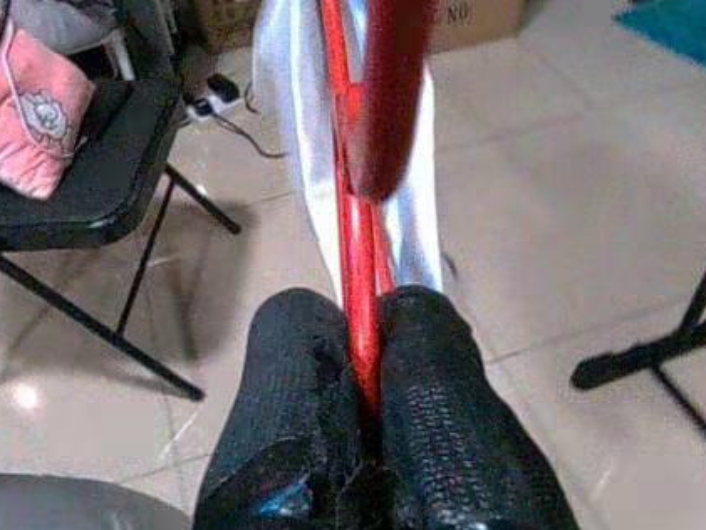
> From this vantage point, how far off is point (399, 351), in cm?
8 cm
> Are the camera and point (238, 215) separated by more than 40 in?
yep
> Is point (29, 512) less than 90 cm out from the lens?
yep
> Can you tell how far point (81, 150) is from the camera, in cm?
94 cm
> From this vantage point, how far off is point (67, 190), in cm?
89 cm
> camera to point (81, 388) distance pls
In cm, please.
114 cm
